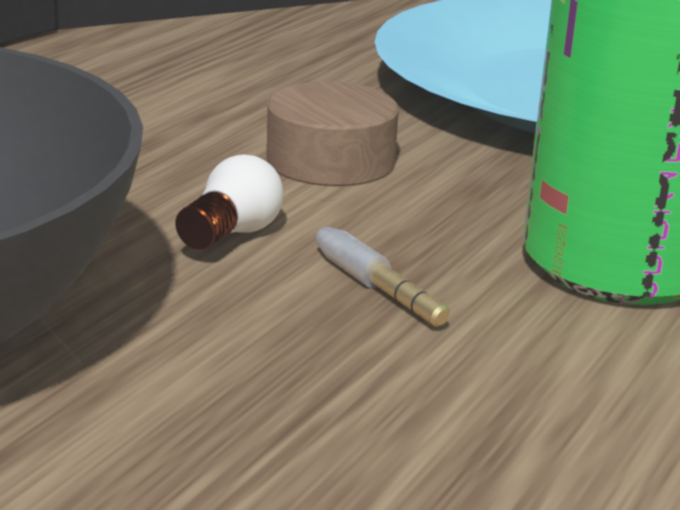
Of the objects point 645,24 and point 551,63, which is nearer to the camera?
point 645,24

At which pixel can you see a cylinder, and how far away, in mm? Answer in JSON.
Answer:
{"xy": [331, 133], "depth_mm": 430}

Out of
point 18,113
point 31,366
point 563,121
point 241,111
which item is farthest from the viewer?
point 241,111

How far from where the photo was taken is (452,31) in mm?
562

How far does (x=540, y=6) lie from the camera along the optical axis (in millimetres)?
591

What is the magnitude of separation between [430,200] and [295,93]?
0.063 metres

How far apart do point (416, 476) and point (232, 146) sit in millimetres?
199

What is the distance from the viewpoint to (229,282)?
1.231ft

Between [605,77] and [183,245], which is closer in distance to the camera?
[605,77]

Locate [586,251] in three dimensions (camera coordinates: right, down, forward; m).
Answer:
(0.069, -0.001, 0.366)

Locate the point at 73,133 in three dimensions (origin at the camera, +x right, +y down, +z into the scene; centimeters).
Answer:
(-7.5, -3.4, 37.0)

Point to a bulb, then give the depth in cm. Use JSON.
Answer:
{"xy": [231, 202], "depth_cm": 38.5}

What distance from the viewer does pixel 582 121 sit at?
0.353m

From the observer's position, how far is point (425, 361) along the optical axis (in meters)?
0.341

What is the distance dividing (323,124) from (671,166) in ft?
0.412

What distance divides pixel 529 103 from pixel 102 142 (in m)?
0.207

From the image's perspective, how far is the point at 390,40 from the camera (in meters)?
0.529

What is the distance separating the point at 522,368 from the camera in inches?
13.41

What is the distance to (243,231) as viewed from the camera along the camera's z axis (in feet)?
1.310
